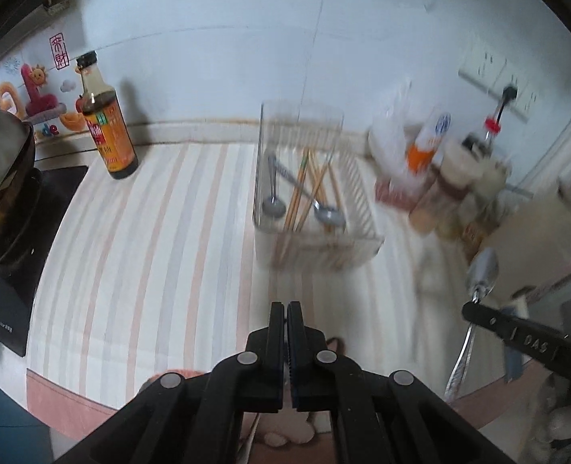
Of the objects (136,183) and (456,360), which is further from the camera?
(136,183)

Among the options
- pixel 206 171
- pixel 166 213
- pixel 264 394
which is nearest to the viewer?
pixel 264 394

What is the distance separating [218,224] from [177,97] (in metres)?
0.25

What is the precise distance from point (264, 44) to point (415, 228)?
15.86 inches

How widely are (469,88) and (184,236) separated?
57.5cm

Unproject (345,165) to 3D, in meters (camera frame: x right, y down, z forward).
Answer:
(0.119, -0.133, 0.471)

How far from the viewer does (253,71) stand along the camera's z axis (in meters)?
0.34

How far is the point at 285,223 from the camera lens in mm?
376

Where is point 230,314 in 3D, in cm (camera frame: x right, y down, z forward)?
(-7.0, 10.4, 29.4)

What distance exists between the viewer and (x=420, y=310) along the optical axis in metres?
0.34

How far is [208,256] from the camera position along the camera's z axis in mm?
331

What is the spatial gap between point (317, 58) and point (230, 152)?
23.3 centimetres

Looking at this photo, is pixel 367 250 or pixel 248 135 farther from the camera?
pixel 248 135

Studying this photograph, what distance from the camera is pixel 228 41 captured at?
28.9 cm

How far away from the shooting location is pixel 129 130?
40.1 centimetres

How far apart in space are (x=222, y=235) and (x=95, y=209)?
0.806 ft

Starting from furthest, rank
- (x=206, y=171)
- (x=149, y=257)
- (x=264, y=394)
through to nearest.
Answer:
(x=206, y=171), (x=149, y=257), (x=264, y=394)

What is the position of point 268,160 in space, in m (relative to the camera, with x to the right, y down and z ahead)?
(-0.031, -0.132, 0.444)

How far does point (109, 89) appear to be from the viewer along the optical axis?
0.26 metres

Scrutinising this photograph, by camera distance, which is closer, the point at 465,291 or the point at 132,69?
the point at 132,69

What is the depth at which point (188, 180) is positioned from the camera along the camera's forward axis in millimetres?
396

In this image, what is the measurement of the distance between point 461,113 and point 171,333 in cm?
63.1

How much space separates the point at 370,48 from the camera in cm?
29.6
